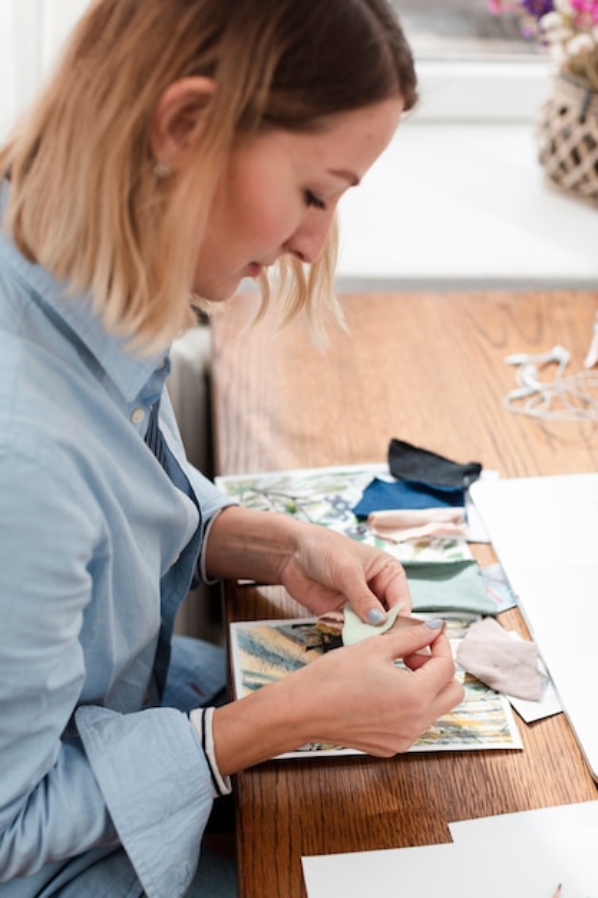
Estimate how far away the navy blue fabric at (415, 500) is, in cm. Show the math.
Edge pixels: (355, 505), (465, 492)
True span ≈ 12.2 cm
Span in the image = √((465 − 355)² + (505 − 492)²) = 111 px
Focal length ≈ 1070 px
Depth = focal length × true span ÷ span in the image = 1070 × 12.2 ÷ 111 = 117.6 cm
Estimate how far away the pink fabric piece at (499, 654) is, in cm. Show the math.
Edge pixels: (458, 643), (542, 694)
True span ≈ 8.8 cm
Span in the image = √((542 − 458)² + (694 − 643)²) = 98 px
Depth = focal length × true span ÷ span in the image = 1070 × 8.8 ÷ 98 = 96.1 cm
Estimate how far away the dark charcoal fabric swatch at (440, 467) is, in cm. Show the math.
Edge pixels: (387, 451), (479, 477)
True span ≈ 10.8 cm
Span in the image = √((479 − 387)² + (477 − 451)²) = 96 px
Depth = focal length × true span ÷ span in the image = 1070 × 10.8 ÷ 96 = 120.4 cm
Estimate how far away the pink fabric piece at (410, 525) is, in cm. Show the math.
Edge pixels: (370, 527), (465, 523)
True span ≈ 10.2 cm
Span in the image = √((465 − 370)² + (527 − 523)²) = 95 px
Depth = focal length × true span ÷ span in the image = 1070 × 10.2 ÷ 95 = 114.9 cm
